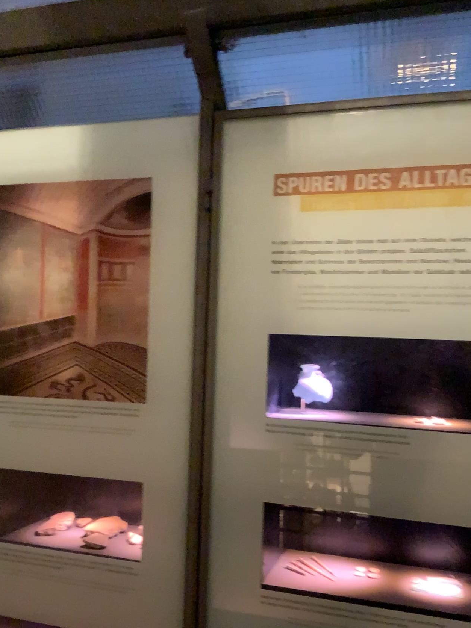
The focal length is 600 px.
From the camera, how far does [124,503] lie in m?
1.40

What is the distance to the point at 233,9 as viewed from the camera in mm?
1006

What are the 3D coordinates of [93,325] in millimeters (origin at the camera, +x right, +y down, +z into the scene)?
(-284, 23, 1205)

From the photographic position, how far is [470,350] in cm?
97

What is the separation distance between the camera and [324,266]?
1.06m

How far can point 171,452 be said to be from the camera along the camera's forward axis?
1144 millimetres

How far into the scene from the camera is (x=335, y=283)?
1.05 m

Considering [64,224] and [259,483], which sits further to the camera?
[64,224]

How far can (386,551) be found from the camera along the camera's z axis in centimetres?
122

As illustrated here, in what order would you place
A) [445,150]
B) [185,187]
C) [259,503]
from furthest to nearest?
[185,187], [259,503], [445,150]

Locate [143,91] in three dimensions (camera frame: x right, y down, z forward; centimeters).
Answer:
(-18, -43, 116)

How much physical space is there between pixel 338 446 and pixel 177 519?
34 centimetres

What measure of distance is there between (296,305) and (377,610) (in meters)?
0.54

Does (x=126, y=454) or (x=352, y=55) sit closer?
(x=352, y=55)

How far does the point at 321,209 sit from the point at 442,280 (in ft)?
0.79

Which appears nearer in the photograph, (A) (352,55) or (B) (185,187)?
(A) (352,55)

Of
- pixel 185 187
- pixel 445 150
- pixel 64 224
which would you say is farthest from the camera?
pixel 64 224

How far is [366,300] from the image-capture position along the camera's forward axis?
3.40ft

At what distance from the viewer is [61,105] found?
1.22 m

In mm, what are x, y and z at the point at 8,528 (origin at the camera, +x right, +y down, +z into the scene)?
(-499, 472, 1331)

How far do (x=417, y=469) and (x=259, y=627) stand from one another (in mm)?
401

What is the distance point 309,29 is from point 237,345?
0.56 m

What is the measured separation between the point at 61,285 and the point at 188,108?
0.43m
